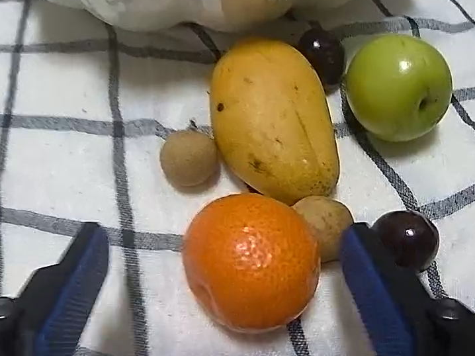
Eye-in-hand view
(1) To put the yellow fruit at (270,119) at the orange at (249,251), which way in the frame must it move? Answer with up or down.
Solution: down
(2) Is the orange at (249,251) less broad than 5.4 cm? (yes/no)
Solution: yes
